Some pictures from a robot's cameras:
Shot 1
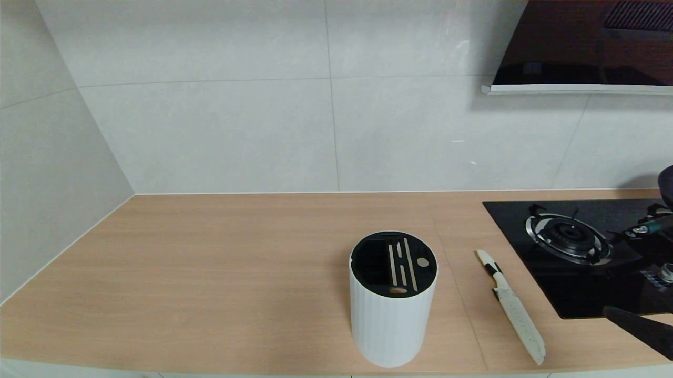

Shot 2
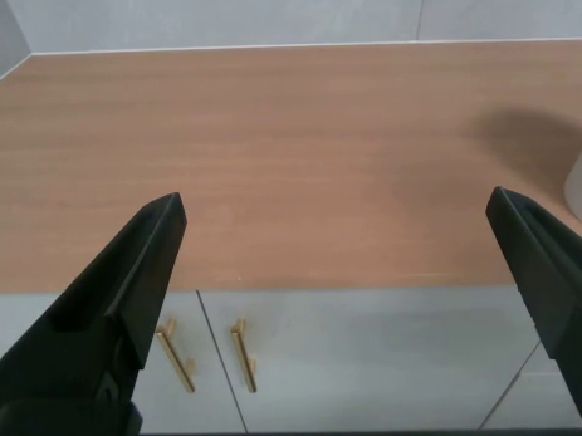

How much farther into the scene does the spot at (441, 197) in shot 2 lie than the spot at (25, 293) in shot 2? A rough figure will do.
by 3 inches
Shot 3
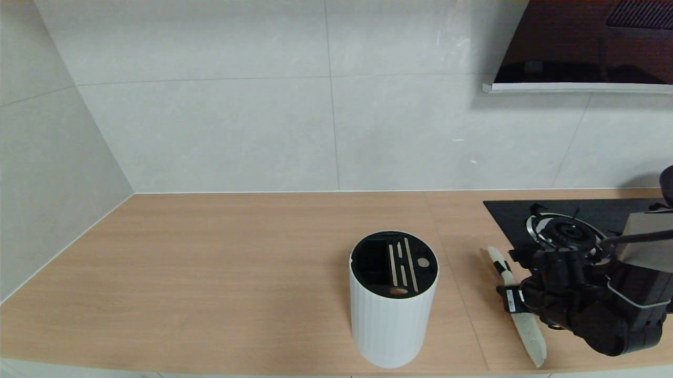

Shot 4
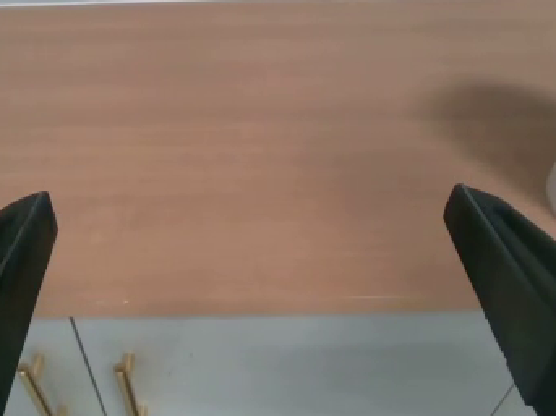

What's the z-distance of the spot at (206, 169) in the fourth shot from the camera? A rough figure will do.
Roughly 20 inches.
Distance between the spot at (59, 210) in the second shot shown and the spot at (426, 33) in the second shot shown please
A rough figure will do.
Close to 29 inches.
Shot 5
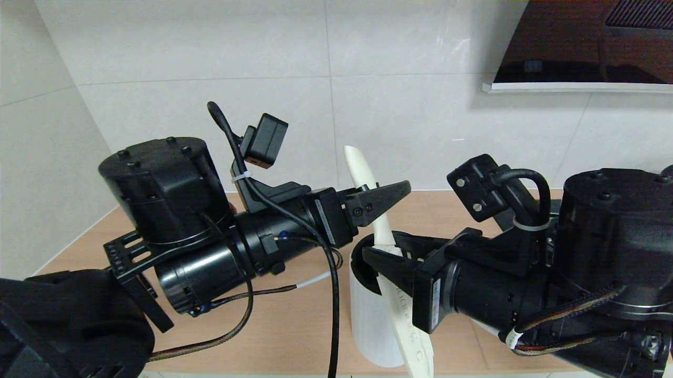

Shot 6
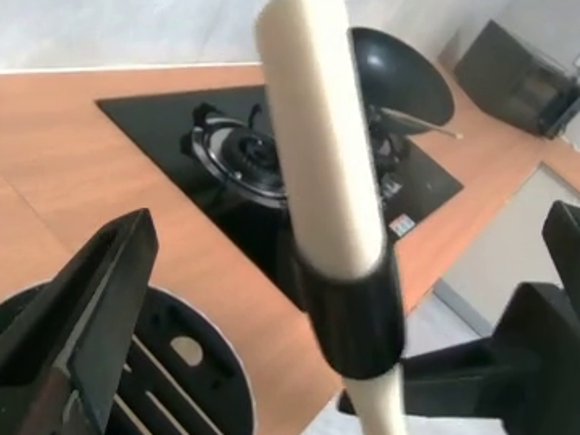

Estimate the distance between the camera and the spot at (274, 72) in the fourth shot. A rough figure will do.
Depth: 26 inches.
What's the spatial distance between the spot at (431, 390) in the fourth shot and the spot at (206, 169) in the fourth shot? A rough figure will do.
I get 12 inches.
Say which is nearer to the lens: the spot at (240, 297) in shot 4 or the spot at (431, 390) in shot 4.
The spot at (240, 297) in shot 4, by the look of it.
